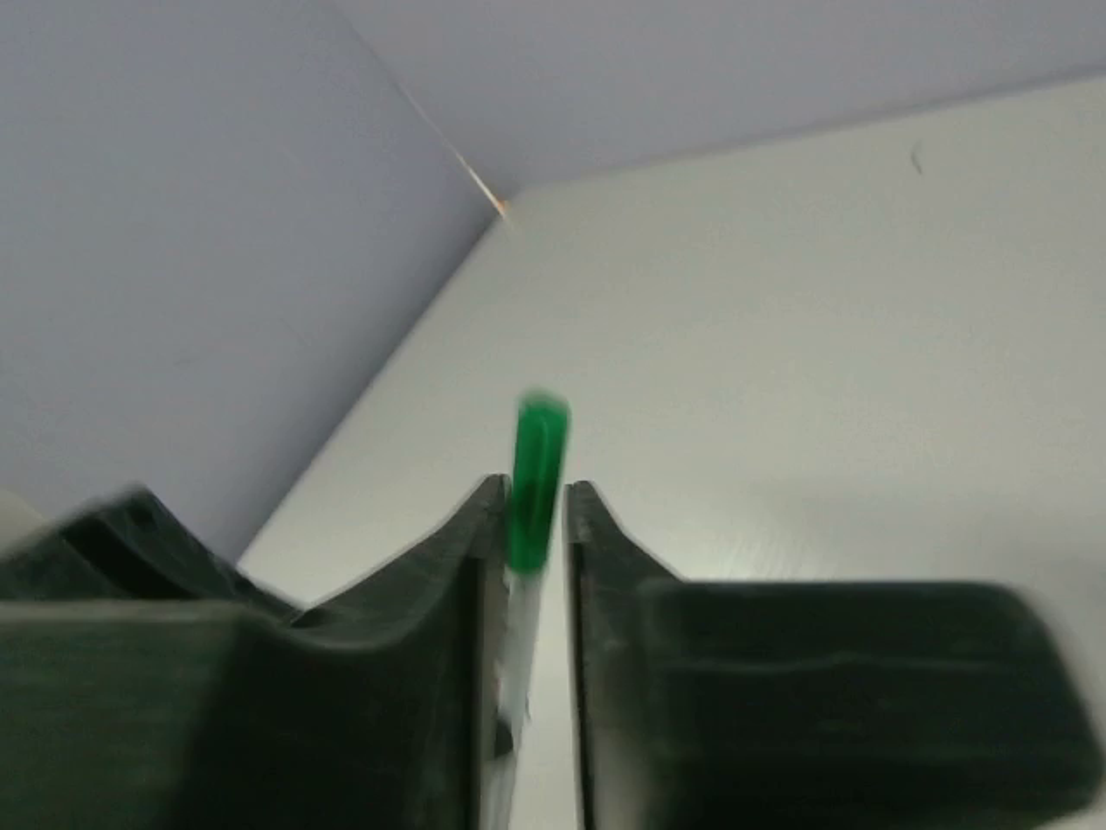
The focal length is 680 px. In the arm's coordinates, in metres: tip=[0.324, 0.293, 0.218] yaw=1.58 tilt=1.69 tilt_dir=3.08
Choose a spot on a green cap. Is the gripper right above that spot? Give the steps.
Green cap: pixel (540, 424)
Spot straight below the gripper: (552, 486)
Gap right in the image ≈ 0.004 m
Gap up in the image ≈ 0.008 m
Image right, in the arm's axes = (cos(yaw), sin(yaw)) = (cos(1.58), sin(1.58)) = (-0.009, 1.000)
Image up, in the arm's axes = (-sin(yaw), cos(yaw)) = (-1.000, -0.009)
Move = gap right · image right + gap up · image up = 0.004 · (-0.009, 1.000) + 0.008 · (-1.000, -0.009) = (-0.008, 0.004) m
Target = tip + move = (0.324, 0.293) + (-0.008, 0.004) = (0.316, 0.297) m
Distance to move = √((-0.008)² + 0.004²) = 0.009 m
Lined up (within 0.02 m)? 0.009 < 0.02, so yes
